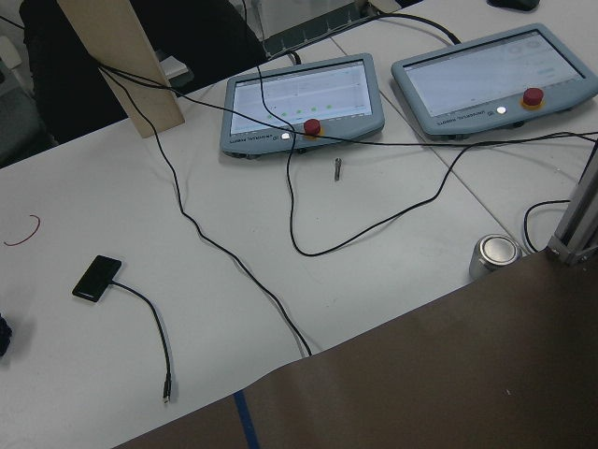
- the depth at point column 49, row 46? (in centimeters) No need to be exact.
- 98 centimeters.
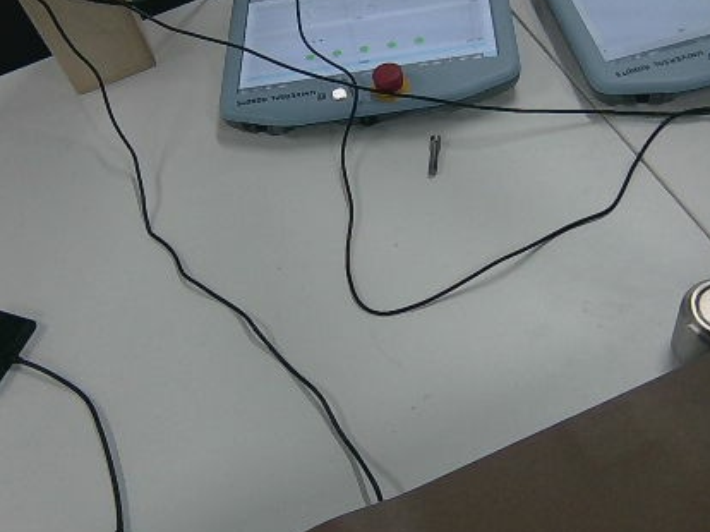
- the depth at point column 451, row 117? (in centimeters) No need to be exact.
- 77 centimeters.
